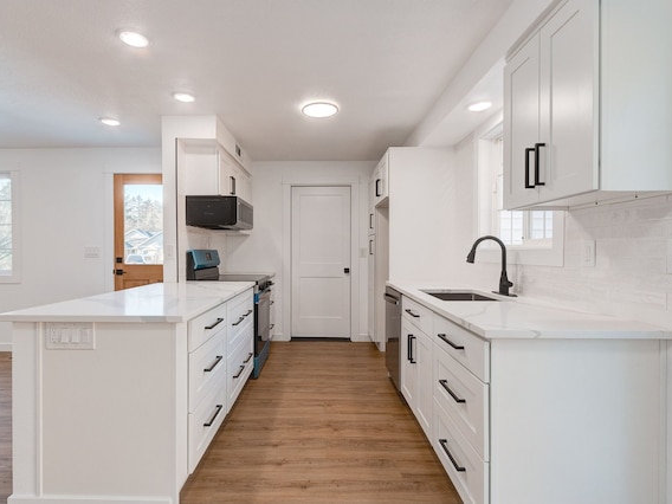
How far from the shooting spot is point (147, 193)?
4.07 metres

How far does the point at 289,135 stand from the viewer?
3.52m

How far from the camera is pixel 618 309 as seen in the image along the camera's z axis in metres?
1.49

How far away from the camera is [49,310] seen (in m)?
1.53

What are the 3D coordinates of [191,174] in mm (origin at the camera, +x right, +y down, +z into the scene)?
(-1346, -717, 3132)

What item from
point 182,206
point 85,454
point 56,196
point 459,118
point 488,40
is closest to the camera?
point 85,454

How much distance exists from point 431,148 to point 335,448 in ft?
8.68

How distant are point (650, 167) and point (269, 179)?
13.0 ft

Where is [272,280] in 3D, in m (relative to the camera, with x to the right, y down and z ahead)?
(-0.82, 0.37, 4.37)

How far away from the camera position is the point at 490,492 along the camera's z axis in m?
1.28

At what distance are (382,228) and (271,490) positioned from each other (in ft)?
9.41

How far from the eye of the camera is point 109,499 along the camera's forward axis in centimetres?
146

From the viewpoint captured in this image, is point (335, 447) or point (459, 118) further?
point (459, 118)

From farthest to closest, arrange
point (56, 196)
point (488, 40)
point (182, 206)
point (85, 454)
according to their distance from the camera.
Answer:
point (56, 196) > point (182, 206) > point (488, 40) > point (85, 454)

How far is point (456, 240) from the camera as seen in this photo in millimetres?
3237

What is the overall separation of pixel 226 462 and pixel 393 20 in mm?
2524

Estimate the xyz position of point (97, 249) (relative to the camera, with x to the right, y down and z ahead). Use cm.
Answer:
(-284, -4, 397)

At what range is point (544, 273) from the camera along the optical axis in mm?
1983

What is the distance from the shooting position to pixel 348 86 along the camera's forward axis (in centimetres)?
248

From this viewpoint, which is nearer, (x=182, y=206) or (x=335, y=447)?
(x=335, y=447)

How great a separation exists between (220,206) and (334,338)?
245cm

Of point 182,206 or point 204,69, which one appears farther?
point 182,206

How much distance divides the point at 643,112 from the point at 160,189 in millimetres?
4311
